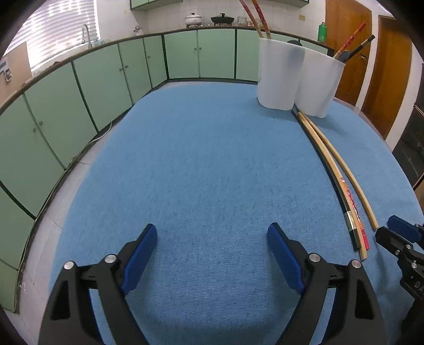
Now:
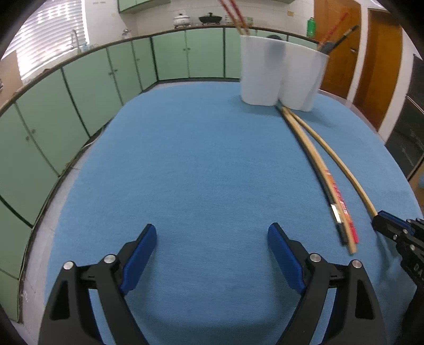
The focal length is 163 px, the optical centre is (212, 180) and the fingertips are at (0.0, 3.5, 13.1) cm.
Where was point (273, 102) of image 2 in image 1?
[290, 107]
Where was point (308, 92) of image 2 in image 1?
[324, 99]
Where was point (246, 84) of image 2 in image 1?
[263, 88]
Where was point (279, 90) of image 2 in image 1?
[296, 95]
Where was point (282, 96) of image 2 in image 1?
[298, 102]
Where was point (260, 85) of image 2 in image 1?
[278, 89]
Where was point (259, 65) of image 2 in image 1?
[279, 70]
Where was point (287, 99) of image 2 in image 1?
[303, 105]
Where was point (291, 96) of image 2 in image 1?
[306, 102]
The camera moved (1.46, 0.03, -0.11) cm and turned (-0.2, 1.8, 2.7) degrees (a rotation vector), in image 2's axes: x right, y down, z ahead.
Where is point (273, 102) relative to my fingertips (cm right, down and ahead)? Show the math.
Same point in image 1: (290, 107)
Lens distortion: too large to triangulate
Depth by eye: about 24.7 cm
Right of the camera: about 10.7 cm
Down from the camera: about -13.6 cm
Offset = (right, down, depth) - fingertips = (10.7, -13.6, 24.7) - (0.0, 3.5, 13.1) = (10.7, -17.1, 11.6) cm
Between the fingers? no
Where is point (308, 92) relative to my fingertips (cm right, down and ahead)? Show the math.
Same point in image 1: (324, 99)
Lens distortion: too large to triangulate
Depth by eye: about 21.2 cm
Right of the camera: about 16.5 cm
Down from the camera: about -15.0 cm
Offset = (right, down, depth) - fingertips = (16.5, -15.0, 21.2) - (0.0, 3.5, 13.1) = (16.5, -18.5, 8.1) cm
Between the fingers? no
